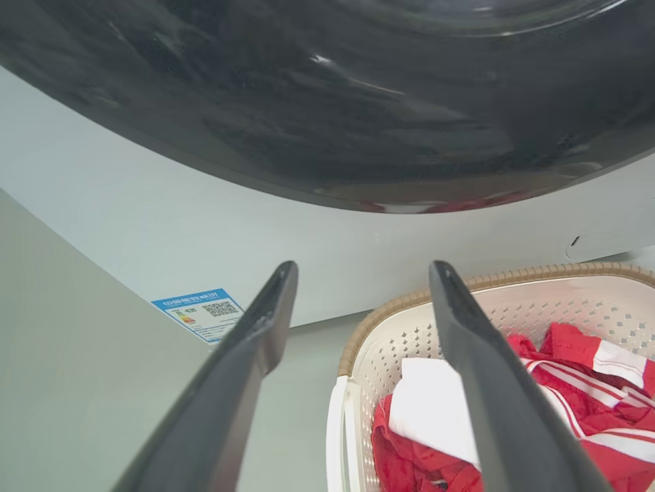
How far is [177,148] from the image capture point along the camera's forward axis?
0.162 metres

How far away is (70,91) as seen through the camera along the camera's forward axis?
0.140 m

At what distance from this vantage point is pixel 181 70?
0.459 feet

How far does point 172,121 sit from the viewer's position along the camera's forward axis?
0.499 feet

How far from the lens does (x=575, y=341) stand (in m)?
0.271

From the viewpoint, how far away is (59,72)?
5.25 inches

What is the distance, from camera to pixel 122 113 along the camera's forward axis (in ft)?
0.486

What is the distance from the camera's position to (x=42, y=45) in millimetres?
126
